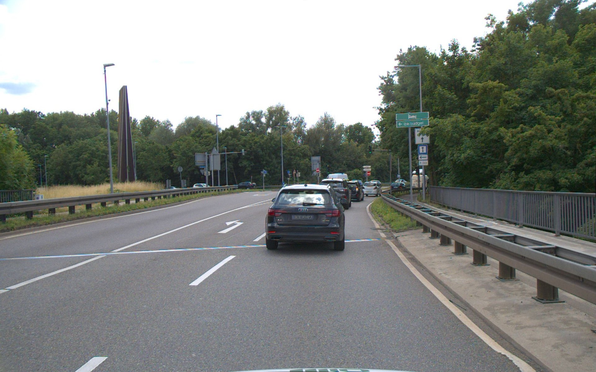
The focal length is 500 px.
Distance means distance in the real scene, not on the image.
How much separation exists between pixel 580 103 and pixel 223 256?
56.0 ft

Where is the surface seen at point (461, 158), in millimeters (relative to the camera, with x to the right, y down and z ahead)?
(7712, -1115, 24391)

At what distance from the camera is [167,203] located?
1098 inches

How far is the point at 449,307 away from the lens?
20.0ft

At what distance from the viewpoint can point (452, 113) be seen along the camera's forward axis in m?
29.9

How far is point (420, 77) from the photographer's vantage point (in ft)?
107

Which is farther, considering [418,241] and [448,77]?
[448,77]

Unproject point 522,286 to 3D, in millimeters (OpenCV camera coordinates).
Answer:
(2930, 1312, 6670)

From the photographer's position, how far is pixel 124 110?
5841 cm

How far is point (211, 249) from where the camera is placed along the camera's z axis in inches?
446

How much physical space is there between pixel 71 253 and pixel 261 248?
4.01 meters

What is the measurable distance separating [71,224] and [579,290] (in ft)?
52.4

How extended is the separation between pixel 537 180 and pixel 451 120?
20.2 feet

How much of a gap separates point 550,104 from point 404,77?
1858 centimetres

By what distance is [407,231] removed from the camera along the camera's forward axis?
14478mm

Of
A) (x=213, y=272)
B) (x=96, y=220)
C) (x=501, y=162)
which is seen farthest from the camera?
(x=501, y=162)

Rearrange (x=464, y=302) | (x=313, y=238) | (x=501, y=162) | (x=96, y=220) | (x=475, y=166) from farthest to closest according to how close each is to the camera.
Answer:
(x=475, y=166) > (x=501, y=162) > (x=96, y=220) > (x=313, y=238) > (x=464, y=302)

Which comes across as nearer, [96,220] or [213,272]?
[213,272]

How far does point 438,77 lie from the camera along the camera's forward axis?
3163cm

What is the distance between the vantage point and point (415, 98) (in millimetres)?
36446

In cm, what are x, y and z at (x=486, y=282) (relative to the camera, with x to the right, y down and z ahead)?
(262, 135, 714)

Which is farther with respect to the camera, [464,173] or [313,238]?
[464,173]

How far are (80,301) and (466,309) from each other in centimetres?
476
